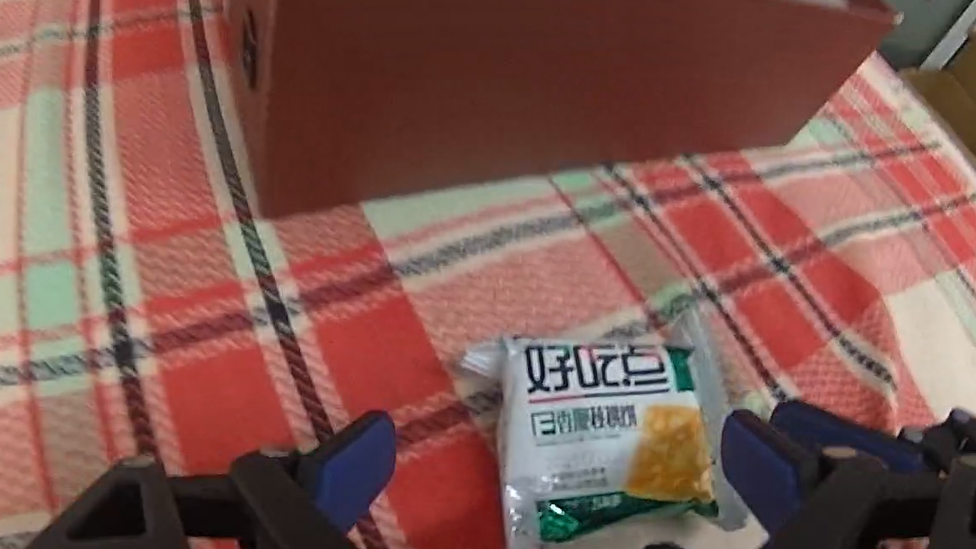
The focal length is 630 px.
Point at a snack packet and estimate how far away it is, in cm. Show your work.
Location: (606, 429)
Endpoints: (587, 341), (620, 520)
Size in the image = √((620 - 587)² + (520 - 341)²) = 182 px
Real size ≈ 4.9 cm
Distance = focal length · real size / size in the image = 630 · 4.9 / 182 = 17.0 cm
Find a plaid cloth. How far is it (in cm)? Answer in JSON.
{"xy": [96, 300], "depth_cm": 15.3}
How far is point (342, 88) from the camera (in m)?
0.16
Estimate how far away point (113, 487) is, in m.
0.07
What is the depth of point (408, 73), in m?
0.16
